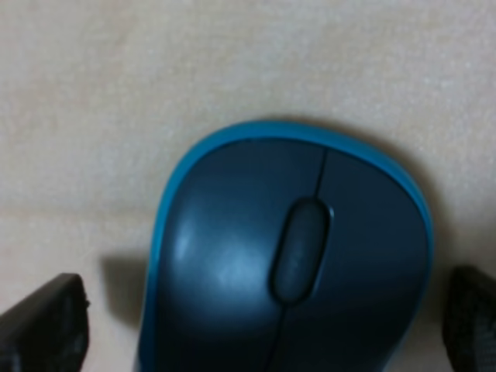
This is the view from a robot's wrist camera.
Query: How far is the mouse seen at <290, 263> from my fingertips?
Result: 3.0 cm
